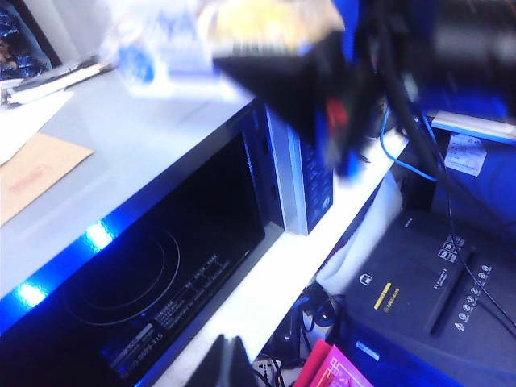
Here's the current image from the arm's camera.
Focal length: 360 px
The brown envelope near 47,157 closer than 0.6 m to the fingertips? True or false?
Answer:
true
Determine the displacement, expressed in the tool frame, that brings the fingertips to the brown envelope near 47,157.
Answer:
left 0.192 m, down 0.054 m and forward 0.244 m
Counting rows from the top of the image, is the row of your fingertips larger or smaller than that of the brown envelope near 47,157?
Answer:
larger
